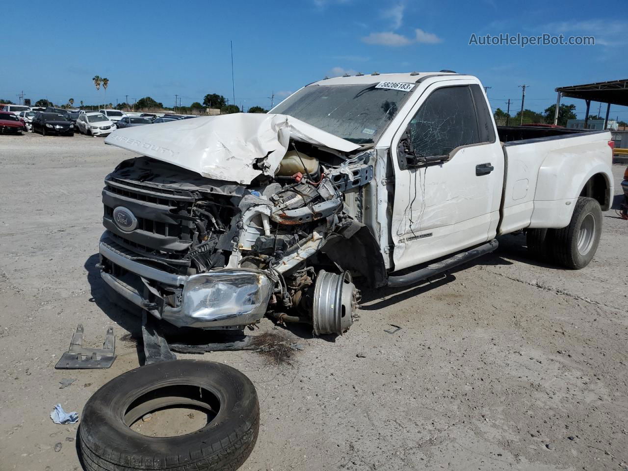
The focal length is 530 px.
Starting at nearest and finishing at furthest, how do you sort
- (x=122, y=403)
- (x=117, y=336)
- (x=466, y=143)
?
1. (x=122, y=403)
2. (x=117, y=336)
3. (x=466, y=143)

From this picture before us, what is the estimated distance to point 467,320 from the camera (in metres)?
4.94

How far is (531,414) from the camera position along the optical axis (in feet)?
11.3

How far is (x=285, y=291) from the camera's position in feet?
13.3

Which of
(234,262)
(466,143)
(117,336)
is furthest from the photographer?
(466,143)

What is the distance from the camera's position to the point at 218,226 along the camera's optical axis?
12.0 feet

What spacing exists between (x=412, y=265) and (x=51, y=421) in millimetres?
3029

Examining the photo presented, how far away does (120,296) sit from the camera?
4473mm

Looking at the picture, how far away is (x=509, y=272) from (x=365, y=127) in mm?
2878

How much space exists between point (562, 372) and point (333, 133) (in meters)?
2.75

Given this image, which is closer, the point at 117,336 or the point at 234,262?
the point at 234,262

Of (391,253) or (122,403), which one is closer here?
(122,403)

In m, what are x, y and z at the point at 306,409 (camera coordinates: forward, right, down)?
(3.43, -0.05, 1.14)

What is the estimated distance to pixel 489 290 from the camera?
5715 millimetres

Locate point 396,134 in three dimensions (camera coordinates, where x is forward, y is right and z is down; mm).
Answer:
(4430, 697, -854)

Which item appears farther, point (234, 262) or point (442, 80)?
point (442, 80)

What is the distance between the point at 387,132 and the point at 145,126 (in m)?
2.12

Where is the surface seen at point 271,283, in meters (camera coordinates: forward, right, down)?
(3.74, -0.30, 0.34)

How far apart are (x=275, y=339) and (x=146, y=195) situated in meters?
1.55

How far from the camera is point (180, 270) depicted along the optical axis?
364 centimetres

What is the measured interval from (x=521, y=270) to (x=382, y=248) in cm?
283

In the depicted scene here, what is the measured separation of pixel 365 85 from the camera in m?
5.28

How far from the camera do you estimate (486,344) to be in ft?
14.6
